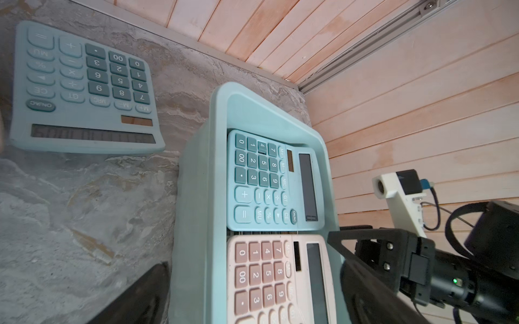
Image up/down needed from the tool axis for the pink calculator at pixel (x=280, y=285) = down
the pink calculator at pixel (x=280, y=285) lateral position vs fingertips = 0.026 meters right
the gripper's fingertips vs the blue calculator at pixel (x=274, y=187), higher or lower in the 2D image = lower
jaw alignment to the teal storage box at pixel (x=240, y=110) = 0.015 meters left; 0.049 meters up
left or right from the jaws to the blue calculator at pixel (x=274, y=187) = right
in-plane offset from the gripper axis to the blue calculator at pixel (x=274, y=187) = 0.025 meters right; 0.038 meters down
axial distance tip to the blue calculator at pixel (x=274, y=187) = 0.130 meters
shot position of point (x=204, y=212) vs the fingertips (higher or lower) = higher
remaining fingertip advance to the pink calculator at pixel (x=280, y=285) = 0.051 meters
